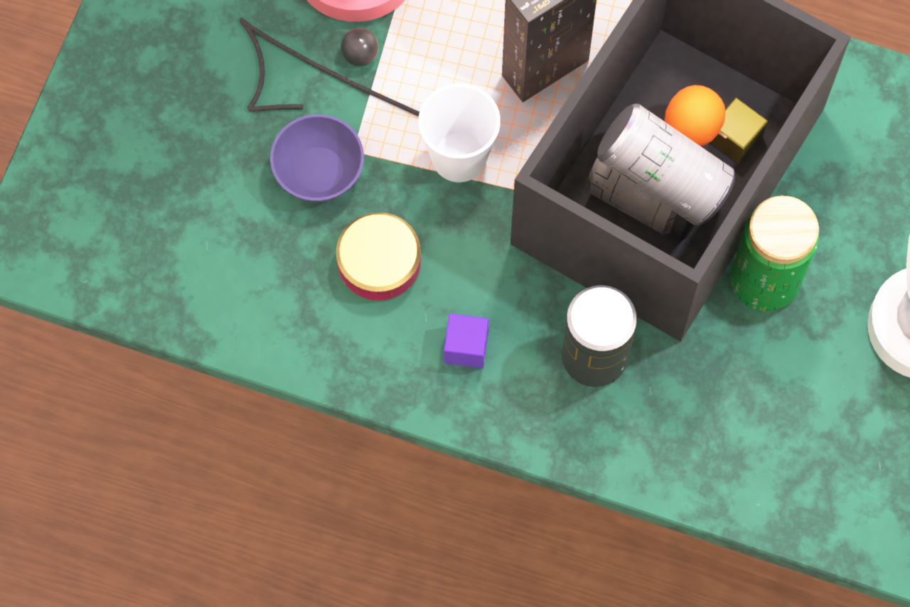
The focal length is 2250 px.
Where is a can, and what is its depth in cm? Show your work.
Pixel: (666, 164)
Opposite edges: (610, 126), (723, 203)
Size in pixels = √((723 - 610)² + (203 - 126)²) = 137 px
Real size ≈ 13.1 cm
Distance from the camera = focal length · real size / size in pixels = 2250 · 13.1 / 137 = 215.1 cm
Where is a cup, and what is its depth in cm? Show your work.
Pixel: (459, 130)
Opposite edges: (446, 86), (479, 173)
Size in pixels = √((479 - 446)² + (173 - 86)²) = 93 px
Real size ≈ 9.6 cm
Distance from the camera = focal length · real size / size in pixels = 2250 · 9.6 / 93 = 232.3 cm
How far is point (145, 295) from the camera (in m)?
2.270
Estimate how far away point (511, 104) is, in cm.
234.1
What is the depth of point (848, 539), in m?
2.185
